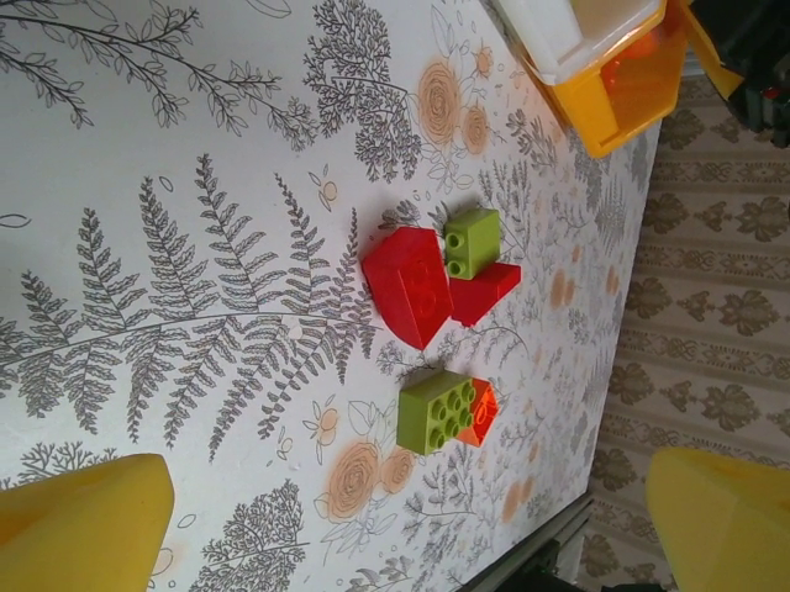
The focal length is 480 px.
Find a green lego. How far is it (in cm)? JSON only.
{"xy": [435, 413], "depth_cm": 25.3}
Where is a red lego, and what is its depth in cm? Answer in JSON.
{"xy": [404, 270], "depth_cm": 20.2}
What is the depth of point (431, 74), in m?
0.236
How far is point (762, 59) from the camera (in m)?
0.260
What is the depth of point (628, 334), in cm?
77.9
